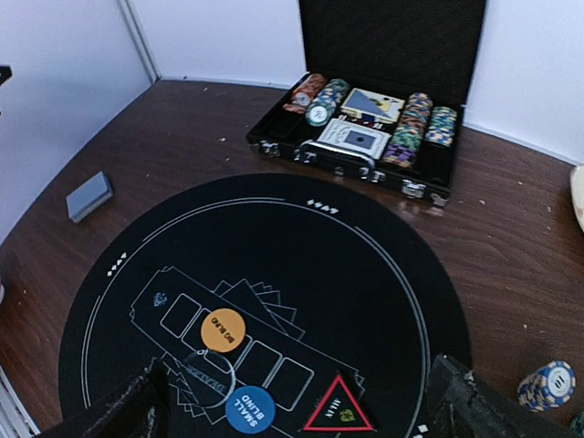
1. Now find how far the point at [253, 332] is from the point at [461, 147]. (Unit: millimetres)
approx. 397mm
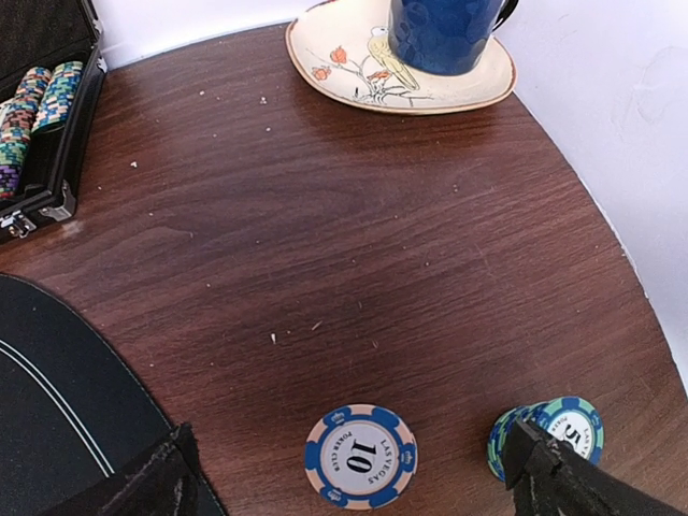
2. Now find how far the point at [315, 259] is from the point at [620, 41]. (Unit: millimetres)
approx. 298mm
